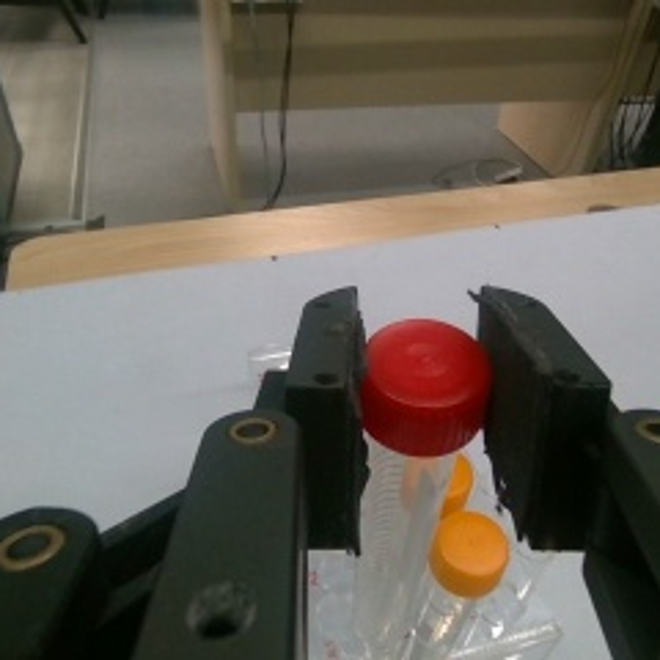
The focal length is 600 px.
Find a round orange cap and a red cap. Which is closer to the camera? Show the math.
Round orange cap: at (468, 551), depth: about 16.1 cm
Red cap: at (427, 375), depth: about 9.8 cm
Comparison: 9.8 < 16.1
Answer: red cap
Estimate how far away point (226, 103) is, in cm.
153.3
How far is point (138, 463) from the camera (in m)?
0.317
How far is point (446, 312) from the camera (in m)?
0.430
